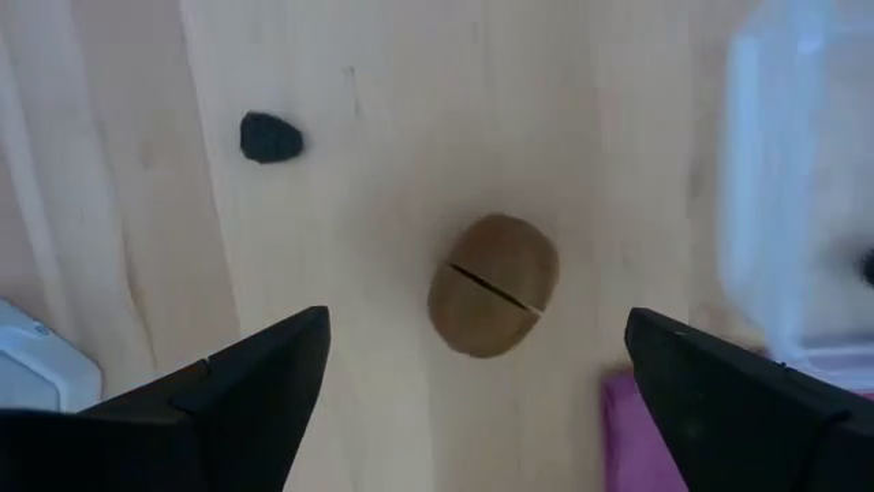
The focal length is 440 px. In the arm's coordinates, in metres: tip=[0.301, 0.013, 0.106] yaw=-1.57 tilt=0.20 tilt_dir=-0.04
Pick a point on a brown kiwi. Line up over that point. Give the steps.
Brown kiwi: at (496, 278)
Spot straight below the gripper: (464, 270)
Error right in the picture ≈ 0.013 m
Error up in the picture ≈ -0.003 m
Picture right, in the arm's axes = (cos(yaw), sin(yaw)) = (cos(-1.57), sin(-1.57)) = (0.001, -1.000)
Picture up, in the arm's axes = (-sin(yaw), cos(yaw)) = (1.000, 0.001)
Move = error right · picture right + error up · picture up = 0.013 · (0.001, -1.000) + (-0.003) · (1.000, 0.001) = (-0.003, -0.013) m
New position = tip + move = (0.301, 0.013) + (-0.003, -0.013) = (0.298, 0.000) m
Length of the move = √((-0.003)² + (-0.013)²) = 0.013 m
Lined up before moving (within 0.02 m)? 0.013 < 0.02, so yes
